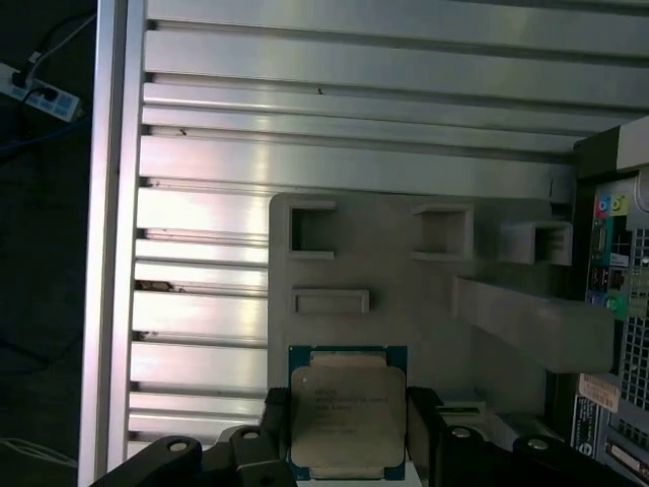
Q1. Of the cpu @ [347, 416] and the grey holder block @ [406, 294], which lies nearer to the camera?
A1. cpu

